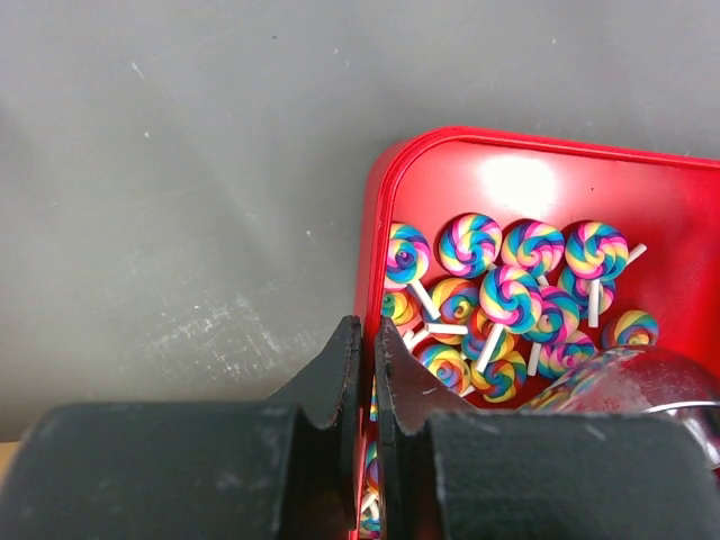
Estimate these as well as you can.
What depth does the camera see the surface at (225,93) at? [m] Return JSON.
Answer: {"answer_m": 0.167}
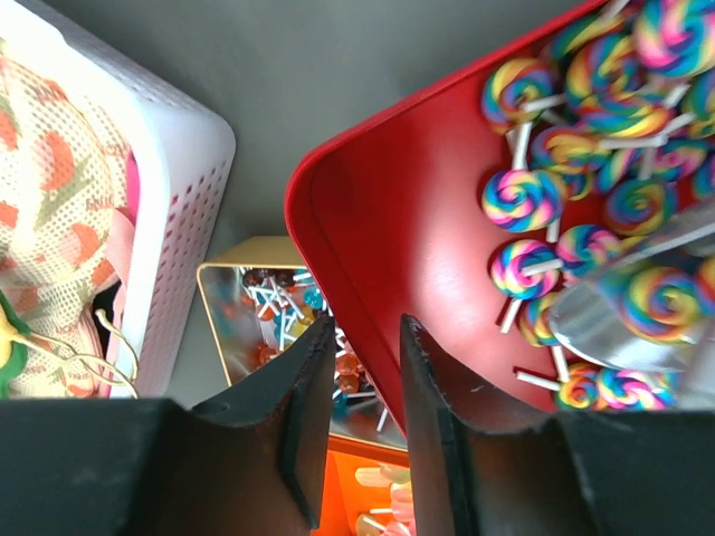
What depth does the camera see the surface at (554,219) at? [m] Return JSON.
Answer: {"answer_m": 0.185}
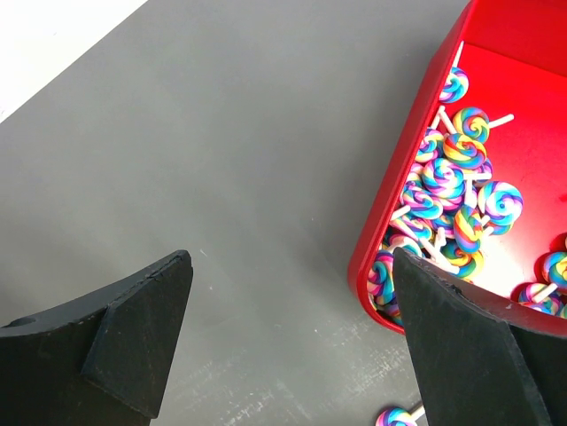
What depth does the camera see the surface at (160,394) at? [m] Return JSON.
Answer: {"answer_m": 0.117}
